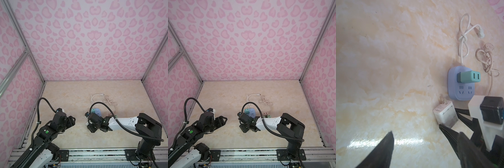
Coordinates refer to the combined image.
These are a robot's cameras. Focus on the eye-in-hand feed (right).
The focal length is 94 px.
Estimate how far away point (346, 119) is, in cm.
16.3
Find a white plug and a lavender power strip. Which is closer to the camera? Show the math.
White plug: pixel (445, 115), depth ≈ 24.0 cm
Lavender power strip: pixel (461, 85), depth ≈ 28.0 cm
Depths: 24.0 < 28.0
Answer: white plug
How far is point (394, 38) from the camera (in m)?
0.214
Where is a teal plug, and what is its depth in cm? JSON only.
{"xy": [468, 78], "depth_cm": 23.9}
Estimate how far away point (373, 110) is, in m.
0.184
